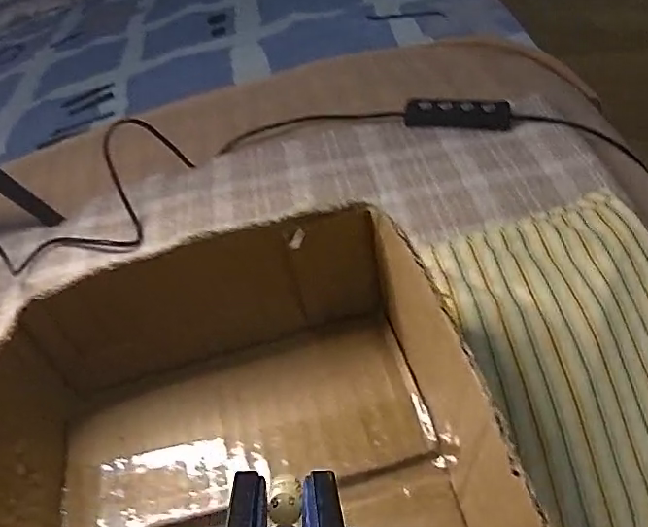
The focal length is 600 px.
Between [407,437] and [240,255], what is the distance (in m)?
0.096

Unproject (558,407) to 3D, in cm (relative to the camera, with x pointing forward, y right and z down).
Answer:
(21.5, 9.2, 5.4)

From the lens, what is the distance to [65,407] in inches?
9.82

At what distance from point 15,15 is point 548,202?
99.5 cm

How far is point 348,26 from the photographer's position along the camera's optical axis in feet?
1.863

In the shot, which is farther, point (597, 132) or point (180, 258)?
point (597, 132)

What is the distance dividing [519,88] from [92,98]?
419mm

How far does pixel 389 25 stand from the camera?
1.816 ft

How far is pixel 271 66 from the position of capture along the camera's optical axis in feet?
1.714

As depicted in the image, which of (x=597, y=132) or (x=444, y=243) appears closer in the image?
(x=444, y=243)

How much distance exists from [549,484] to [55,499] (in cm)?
19.6

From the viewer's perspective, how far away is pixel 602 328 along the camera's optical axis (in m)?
0.234

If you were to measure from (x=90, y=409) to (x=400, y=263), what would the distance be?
0.505 feet

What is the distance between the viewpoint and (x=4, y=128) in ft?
1.932

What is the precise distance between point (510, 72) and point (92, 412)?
36.9 cm

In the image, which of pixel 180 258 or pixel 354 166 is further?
pixel 354 166

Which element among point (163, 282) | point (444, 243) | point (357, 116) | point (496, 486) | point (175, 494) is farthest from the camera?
point (357, 116)

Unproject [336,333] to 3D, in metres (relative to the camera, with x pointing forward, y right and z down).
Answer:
(0.259, 0.006, 0.030)

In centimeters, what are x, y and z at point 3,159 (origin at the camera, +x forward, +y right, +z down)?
(52.9, -31.5, -11.1)

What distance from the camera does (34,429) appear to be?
223mm

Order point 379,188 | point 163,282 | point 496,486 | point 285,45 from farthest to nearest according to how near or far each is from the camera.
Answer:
point 285,45, point 379,188, point 163,282, point 496,486

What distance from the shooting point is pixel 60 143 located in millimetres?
474

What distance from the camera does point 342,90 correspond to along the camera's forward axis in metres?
0.435
